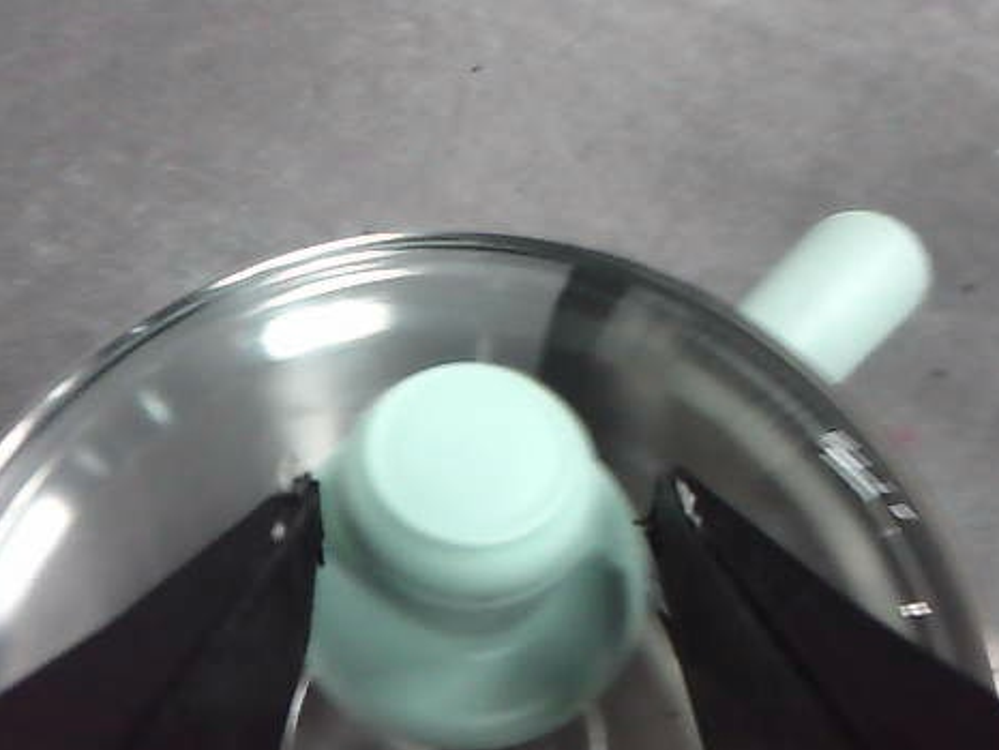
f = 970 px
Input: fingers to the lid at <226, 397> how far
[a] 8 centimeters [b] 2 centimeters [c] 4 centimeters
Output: a
